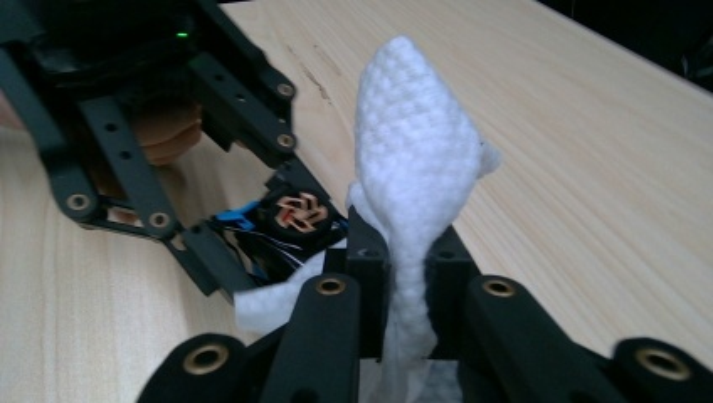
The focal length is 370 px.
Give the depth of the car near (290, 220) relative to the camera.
12.4 centimetres.
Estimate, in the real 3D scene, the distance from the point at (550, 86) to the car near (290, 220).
30.2 centimetres.
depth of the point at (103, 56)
11.8 centimetres.
